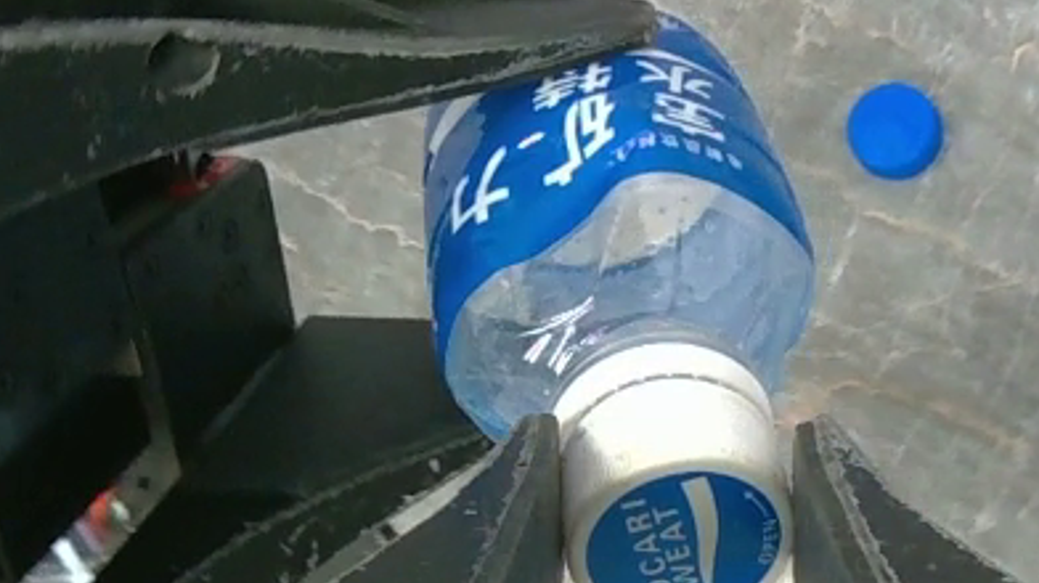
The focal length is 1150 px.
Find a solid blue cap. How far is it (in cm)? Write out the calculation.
Location: (891, 120)
Opposite edges: (846, 131), (942, 131)
Size in the image = 942 - 846 = 96 px
Real size ~ 3.0 cm
Depth = focal length * real size / size in the image = 1150 * 3.0 / 96 = 35.9 cm
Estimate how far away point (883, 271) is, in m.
0.37
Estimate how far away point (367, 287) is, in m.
0.46
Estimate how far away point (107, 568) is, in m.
0.18
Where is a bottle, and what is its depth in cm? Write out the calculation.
Location: (618, 239)
Opposite edges: (465, 407), (812, 262)
Size in the image = sqrt((812 - 465)**2 + (407 - 262)**2) = 376 px
Real size ~ 5.9 cm
Depth = focal length * real size / size in the image = 1150 * 5.9 / 376 = 18.0 cm
